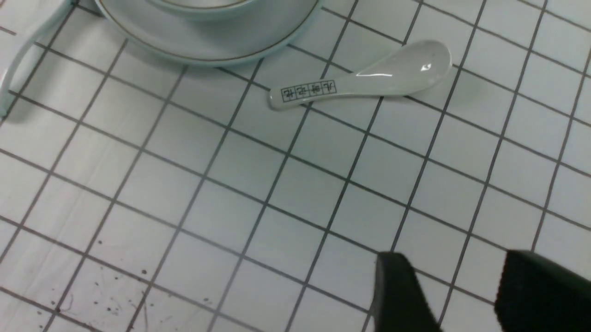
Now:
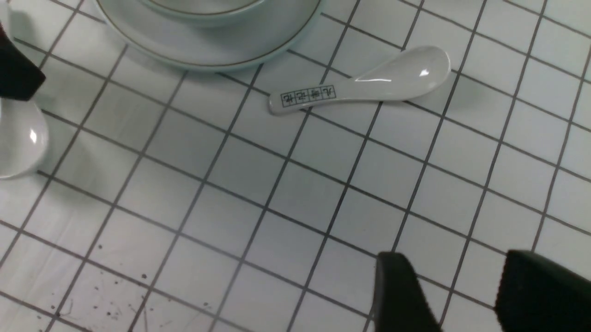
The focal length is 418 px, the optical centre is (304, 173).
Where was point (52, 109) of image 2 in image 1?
[51, 104]
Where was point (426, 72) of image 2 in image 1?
[427, 66]
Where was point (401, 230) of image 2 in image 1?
[402, 226]
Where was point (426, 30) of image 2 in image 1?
[428, 24]
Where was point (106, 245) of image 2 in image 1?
[106, 240]
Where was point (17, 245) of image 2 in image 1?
[17, 240]
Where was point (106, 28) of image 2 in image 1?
[106, 22]
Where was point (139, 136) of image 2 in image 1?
[139, 131]
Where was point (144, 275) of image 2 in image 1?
[144, 271]
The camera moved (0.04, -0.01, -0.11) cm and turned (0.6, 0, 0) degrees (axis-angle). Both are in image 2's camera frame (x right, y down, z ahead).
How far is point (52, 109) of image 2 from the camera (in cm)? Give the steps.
Match in image 1: (51, 104)
Lens distortion: small
Without the rotation = (51, 104) rotated by (-0.6, 0, 0) degrees = (51, 108)
Disparity in x = 51 − 52 = -1 px, too small to triangulate
Depth ≈ 30.2 cm
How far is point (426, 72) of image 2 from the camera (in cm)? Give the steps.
Match in image 1: (427, 66)
Lens distortion: small
Without the rotation = (427, 66) rotated by (-0.6, 0, 0) degrees = (427, 71)
Disparity in x = 427 − 426 = 1 px, too small to triangulate
Depth ≈ 30.8 cm
